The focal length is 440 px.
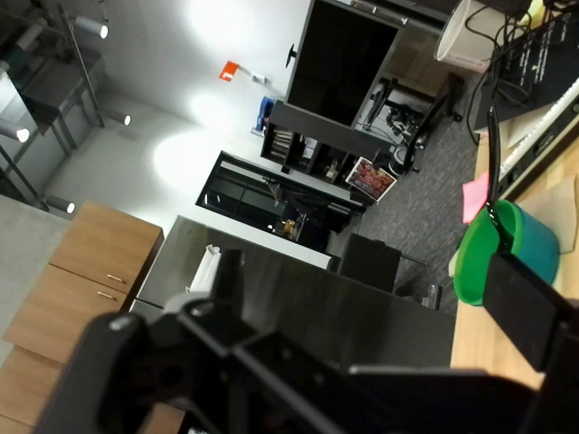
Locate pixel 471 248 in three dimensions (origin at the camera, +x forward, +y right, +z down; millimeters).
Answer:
(533, 218, 38)

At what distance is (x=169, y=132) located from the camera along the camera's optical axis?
5.257 m

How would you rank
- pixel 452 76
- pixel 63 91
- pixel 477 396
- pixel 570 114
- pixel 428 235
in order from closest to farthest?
pixel 477 396, pixel 570 114, pixel 428 235, pixel 452 76, pixel 63 91

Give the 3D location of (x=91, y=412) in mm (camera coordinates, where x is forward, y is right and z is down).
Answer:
(78, -35, 35)

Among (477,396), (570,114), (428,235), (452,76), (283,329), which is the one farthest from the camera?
(452,76)

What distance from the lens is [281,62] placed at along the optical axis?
4.284 m

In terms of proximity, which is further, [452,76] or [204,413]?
[452,76]

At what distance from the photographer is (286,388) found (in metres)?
0.080

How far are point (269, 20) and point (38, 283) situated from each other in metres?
2.898

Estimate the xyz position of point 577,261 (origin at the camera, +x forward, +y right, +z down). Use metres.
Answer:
(0.419, 0.271, 0.042)

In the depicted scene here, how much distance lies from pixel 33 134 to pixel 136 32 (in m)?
1.419

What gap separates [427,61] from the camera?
365.2 cm

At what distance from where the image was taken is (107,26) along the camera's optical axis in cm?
444.4

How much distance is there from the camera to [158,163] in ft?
16.561

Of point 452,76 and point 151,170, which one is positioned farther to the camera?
point 151,170

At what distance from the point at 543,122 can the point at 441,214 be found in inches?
98.32

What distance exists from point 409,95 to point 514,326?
13.381ft

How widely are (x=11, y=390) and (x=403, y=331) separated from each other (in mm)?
1814

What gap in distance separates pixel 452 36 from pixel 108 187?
4.637 m

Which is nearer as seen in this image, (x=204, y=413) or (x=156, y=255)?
(x=204, y=413)

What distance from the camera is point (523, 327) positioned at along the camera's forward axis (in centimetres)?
13.5

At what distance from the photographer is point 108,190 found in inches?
187.72

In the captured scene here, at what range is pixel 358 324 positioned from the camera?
2.141 meters
